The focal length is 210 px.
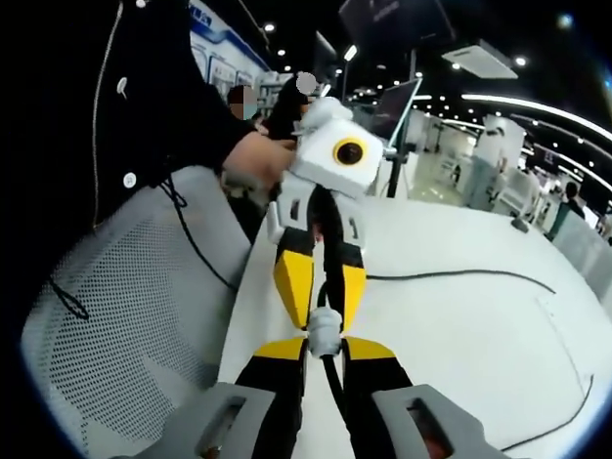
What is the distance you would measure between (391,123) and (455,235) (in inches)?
14.45

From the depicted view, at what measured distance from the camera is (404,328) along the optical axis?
0.218 meters

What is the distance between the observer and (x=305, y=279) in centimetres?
12.9

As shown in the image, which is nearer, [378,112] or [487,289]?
[487,289]

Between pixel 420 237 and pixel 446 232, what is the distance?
0.342 feet

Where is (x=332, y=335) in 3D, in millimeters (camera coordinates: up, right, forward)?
(-60, 15, 105)

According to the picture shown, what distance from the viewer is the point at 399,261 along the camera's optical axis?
1.110 feet

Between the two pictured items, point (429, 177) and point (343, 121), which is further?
point (429, 177)

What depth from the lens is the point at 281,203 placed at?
6.45 inches

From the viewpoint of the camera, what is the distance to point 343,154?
168 mm

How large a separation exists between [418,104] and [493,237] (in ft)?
18.479

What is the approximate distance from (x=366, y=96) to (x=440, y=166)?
2434 millimetres

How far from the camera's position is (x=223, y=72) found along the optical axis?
2.101 metres

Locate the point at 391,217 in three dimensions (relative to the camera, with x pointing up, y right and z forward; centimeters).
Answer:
(3.2, 21.4, 49.0)

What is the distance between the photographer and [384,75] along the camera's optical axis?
3645 mm

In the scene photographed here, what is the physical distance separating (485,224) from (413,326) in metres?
0.576

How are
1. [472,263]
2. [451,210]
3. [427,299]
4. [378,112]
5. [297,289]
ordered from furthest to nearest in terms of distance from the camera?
[378,112] → [451,210] → [472,263] → [427,299] → [297,289]

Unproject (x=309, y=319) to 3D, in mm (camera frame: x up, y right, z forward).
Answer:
(-55, 2, 118)

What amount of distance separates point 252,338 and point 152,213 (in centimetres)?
18.3

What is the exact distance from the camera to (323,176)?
0.609ft

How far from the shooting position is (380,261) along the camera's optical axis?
0.338 metres

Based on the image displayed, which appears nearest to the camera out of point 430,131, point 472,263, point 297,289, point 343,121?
point 297,289

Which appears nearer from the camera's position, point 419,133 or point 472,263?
point 472,263
